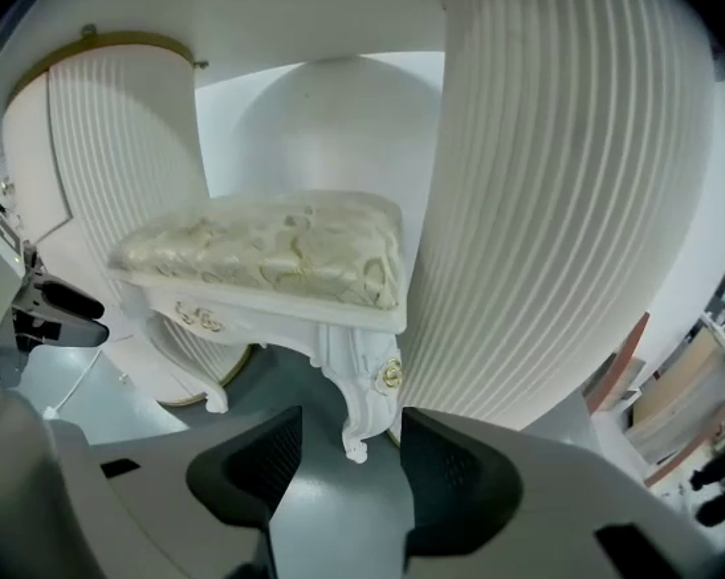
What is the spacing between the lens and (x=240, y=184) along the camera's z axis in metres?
0.52

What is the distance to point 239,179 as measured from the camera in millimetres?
512

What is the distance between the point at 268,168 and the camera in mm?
535

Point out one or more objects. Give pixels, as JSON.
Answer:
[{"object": "stool", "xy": [280, 257]}, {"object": "pedestal", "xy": [557, 204]}]

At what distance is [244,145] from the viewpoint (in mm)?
460

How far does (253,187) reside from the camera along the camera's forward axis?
0.54 m
